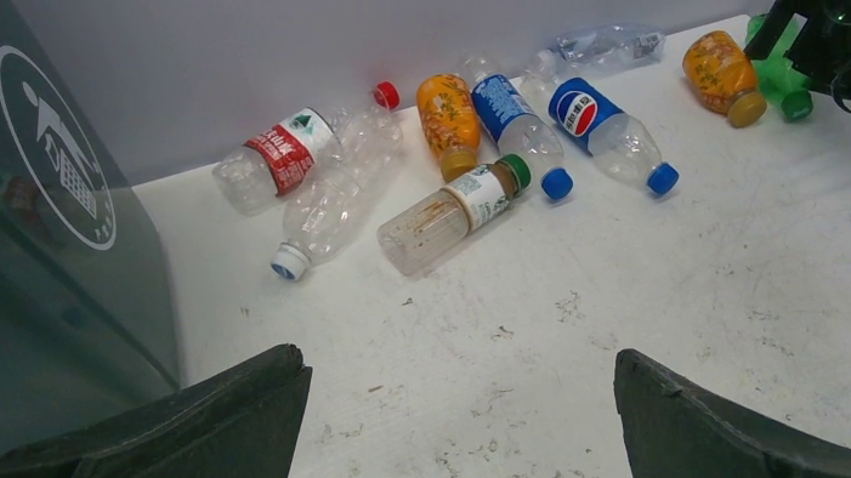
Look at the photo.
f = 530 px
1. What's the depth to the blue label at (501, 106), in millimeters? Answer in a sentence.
It's about 583 millimeters away.
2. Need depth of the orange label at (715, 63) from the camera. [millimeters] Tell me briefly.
630 millimeters or so.
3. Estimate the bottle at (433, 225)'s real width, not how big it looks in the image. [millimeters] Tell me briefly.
About 51 millimeters, judging by the image.
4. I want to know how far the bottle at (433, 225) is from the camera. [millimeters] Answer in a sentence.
The camera is 496 millimeters from the bottle at (433, 225).
